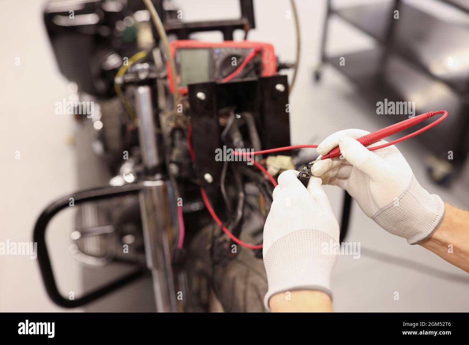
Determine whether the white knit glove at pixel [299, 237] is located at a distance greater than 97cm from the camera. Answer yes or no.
no
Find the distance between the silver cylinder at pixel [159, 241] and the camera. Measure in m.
0.97m
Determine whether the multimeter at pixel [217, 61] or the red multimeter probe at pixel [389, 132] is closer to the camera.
the red multimeter probe
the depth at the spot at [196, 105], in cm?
80cm
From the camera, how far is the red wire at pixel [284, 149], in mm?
811mm
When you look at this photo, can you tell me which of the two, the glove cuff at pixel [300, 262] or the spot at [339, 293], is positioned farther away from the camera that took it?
the spot at [339, 293]
